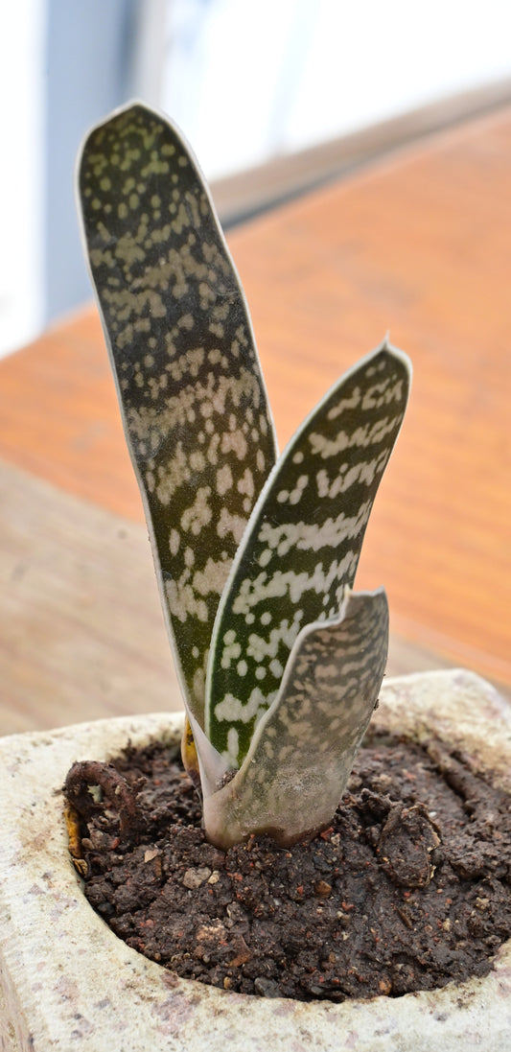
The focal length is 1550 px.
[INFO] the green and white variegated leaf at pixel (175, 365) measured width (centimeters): 2.2
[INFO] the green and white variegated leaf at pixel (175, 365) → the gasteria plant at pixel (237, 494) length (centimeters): 2.3
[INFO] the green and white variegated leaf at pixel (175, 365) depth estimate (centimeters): 24.8
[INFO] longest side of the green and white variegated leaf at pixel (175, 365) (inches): 3.9
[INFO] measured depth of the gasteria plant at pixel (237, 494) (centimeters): 25.4
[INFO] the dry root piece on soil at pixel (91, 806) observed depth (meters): 0.275
